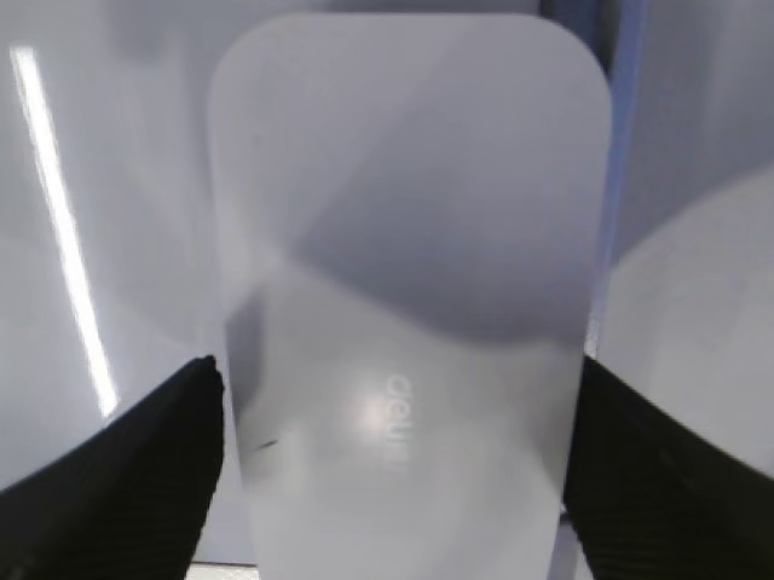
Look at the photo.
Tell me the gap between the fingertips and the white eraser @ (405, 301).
Roughly 3.2cm
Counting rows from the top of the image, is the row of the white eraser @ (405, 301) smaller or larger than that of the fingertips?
Smaller
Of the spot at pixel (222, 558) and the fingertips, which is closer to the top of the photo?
The fingertips
